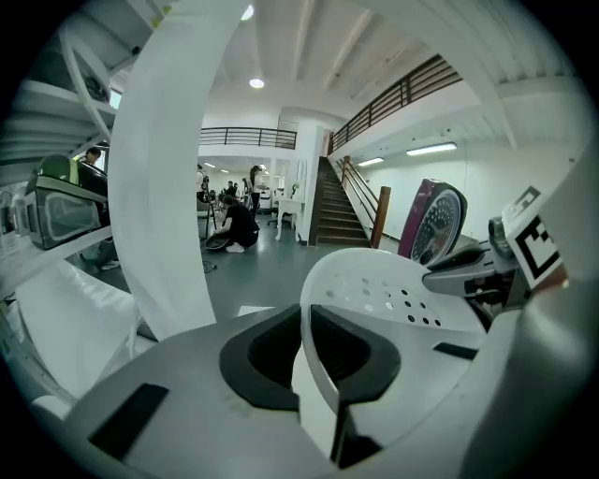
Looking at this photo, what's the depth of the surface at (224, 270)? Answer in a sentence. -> Along the camera's viewing axis, the surface at (224, 270) is 1.5 metres out.
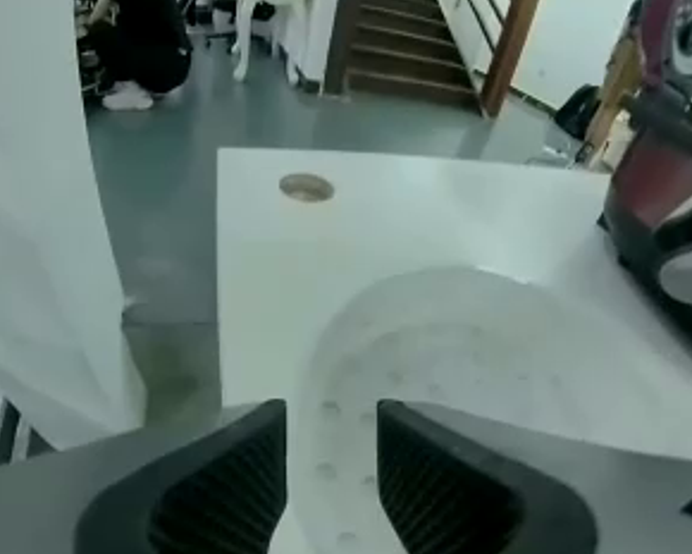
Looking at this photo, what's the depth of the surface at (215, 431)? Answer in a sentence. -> Along the camera's viewing axis, the surface at (215, 431) is 0.1 metres out.
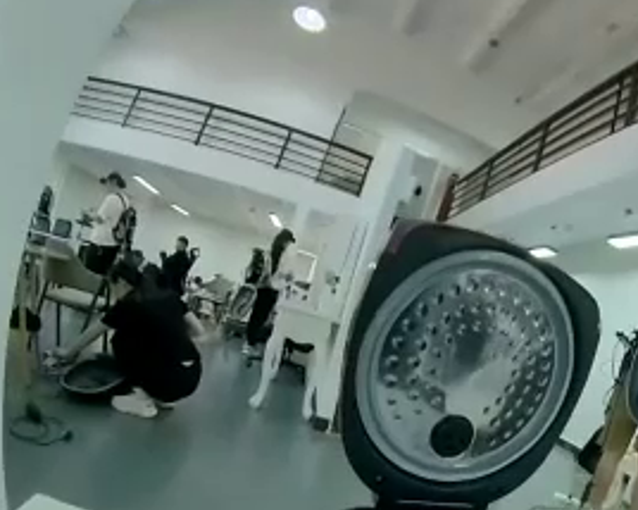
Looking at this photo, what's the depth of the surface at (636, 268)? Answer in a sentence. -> Along the camera's viewing axis, the surface at (636, 268) is 2.7 metres out.
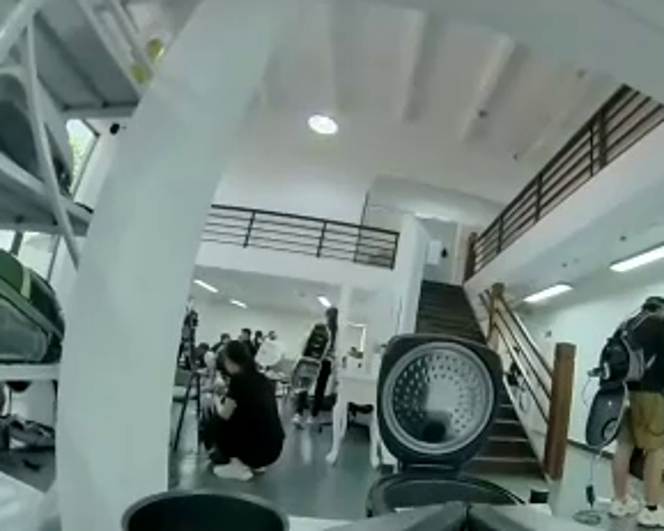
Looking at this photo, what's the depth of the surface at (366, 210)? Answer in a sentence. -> Along the camera's viewing axis, the surface at (366, 210) is 6.8 metres out.
